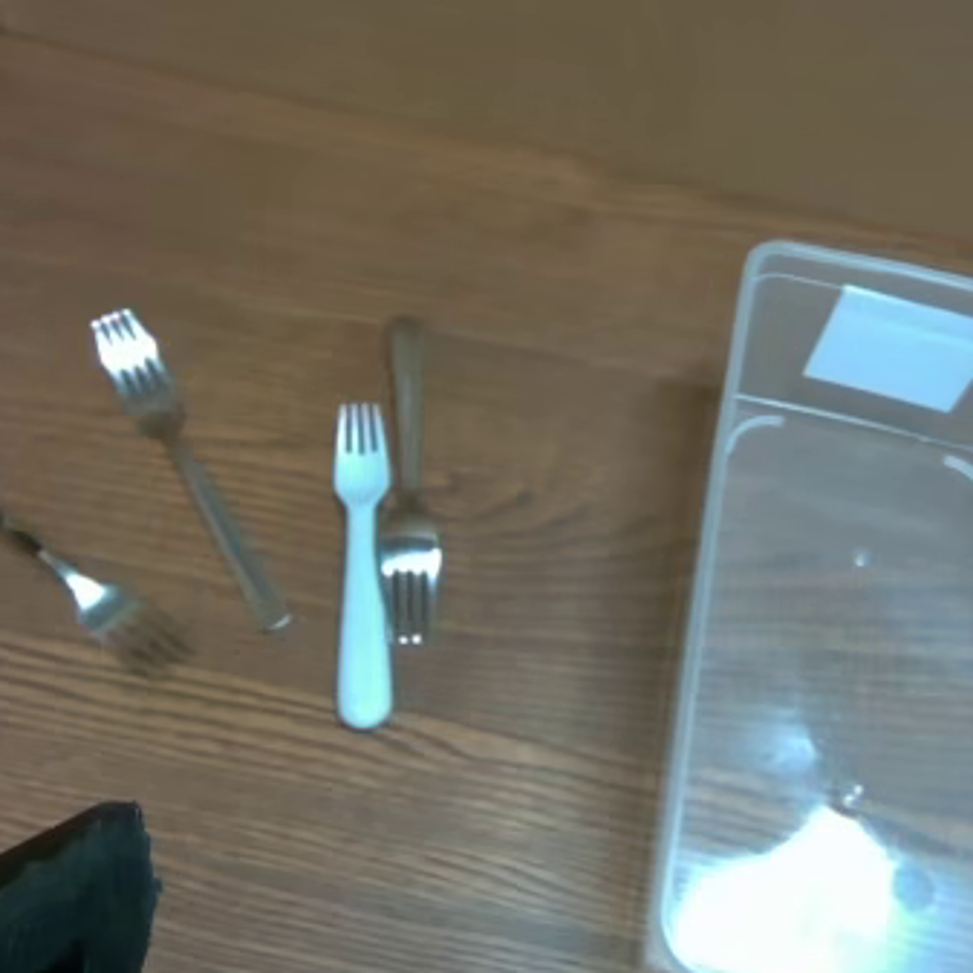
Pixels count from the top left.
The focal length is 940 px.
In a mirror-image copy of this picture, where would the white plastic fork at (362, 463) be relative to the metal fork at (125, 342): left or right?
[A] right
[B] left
B
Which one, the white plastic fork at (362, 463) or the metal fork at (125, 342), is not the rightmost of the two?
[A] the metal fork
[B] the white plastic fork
A
